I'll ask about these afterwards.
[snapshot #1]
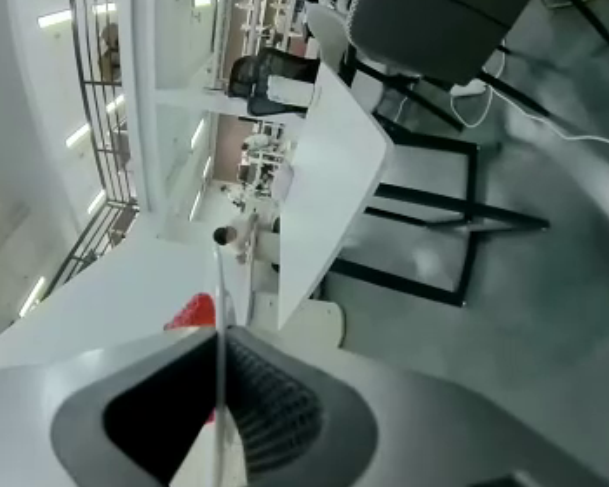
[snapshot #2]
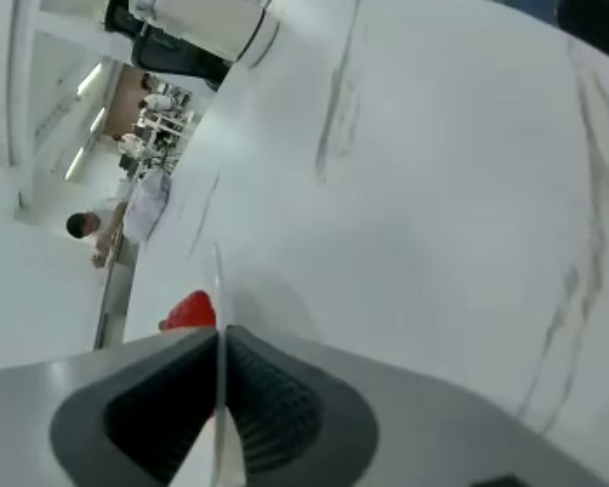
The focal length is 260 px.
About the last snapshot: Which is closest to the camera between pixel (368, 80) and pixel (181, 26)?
pixel (368, 80)

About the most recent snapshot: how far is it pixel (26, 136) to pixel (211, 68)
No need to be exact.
3.5 m

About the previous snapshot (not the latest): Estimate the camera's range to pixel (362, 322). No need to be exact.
1.8 m

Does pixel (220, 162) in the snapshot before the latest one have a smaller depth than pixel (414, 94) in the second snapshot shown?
no

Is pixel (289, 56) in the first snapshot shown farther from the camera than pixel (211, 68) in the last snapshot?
yes

